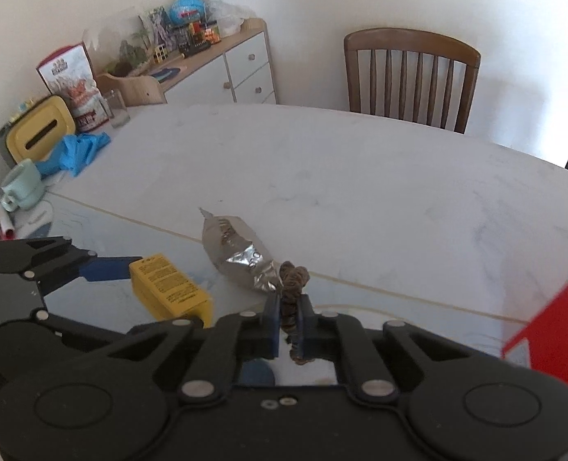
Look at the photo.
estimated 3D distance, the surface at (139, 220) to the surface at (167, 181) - 0.077 m
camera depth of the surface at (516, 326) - 0.208 m
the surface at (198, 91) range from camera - 0.764 m
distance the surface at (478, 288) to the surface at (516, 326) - 0.056 m
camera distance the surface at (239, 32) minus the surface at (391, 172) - 0.582 m
